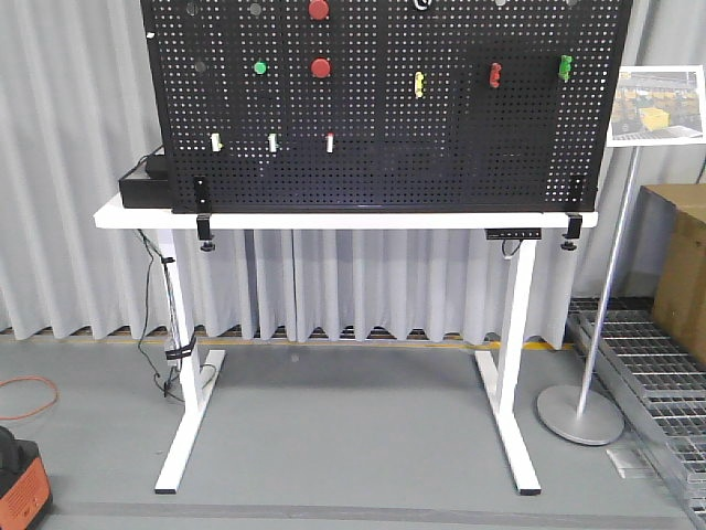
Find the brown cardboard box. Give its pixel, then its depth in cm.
(672, 240), 184.6 cm
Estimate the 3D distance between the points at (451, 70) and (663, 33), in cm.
103.4
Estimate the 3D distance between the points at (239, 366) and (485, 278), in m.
1.022
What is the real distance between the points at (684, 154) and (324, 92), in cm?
153.1
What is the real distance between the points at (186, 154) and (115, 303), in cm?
129.3
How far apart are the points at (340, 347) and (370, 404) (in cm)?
37.2
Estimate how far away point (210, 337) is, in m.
2.286
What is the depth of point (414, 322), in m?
2.225
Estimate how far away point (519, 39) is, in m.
1.133
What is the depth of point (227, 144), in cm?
121.6
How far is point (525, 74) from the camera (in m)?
1.173
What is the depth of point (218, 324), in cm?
220.0
